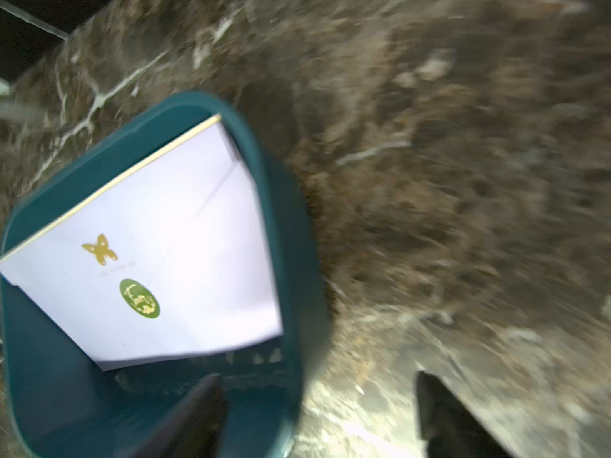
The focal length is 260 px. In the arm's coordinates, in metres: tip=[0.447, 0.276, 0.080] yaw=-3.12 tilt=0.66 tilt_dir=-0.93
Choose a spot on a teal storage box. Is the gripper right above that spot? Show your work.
Teal storage box: pixel (85, 414)
Going straight down, the gripper lands at: (363, 336)
Error right in the picture: about -0.201 m
Error up in the picture: about -0.068 m
Picture right, in the arm's axes = (cos(yaw), sin(yaw)) = (cos(-3.12), sin(-3.12)) = (-1.000, -0.022)
Picture up, in the arm's axes = (-sin(yaw), cos(yaw)) = (0.022, -1.000)
Move = error right * picture right + error up * picture up = -0.201 * (-1.000, -0.022) + (-0.068) * (0.022, -1.000) = (0.200, 0.072) m
Goal = tip + move = (0.447, 0.276) + (0.200, 0.072) = (0.647, 0.348) m
Distance to move = sqrt(0.200^2 + 0.072^2) = 0.213 m
Lined up (within 0.02 m)? 0.213 >= 0.02, so no
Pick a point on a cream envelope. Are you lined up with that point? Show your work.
Cream envelope: pixel (149, 273)
Going straight down, the gripper lands at: (363, 336)
Error right in the picture: about -0.121 m
Error up in the picture: about 0.034 m
Picture right, in the arm's axes = (cos(yaw), sin(yaw)) = (cos(-3.12), sin(-3.12)) = (-1.000, -0.022)
Picture up, in the arm's axes = (-sin(yaw), cos(yaw)) = (0.022, -1.000)
Move = error right * picture right + error up * picture up = -0.121 * (-1.000, -0.022) + 0.034 * (0.022, -1.000) = (0.122, -0.031) m
Goal = tip + move = (0.447, 0.276) + (0.122, -0.031) = (0.569, 0.245) m
Distance to move = sqrt(0.122^2 + (-0.031)^2) = 0.126 m
Lined up (within 0.02 m)? 0.126 >= 0.02, so no
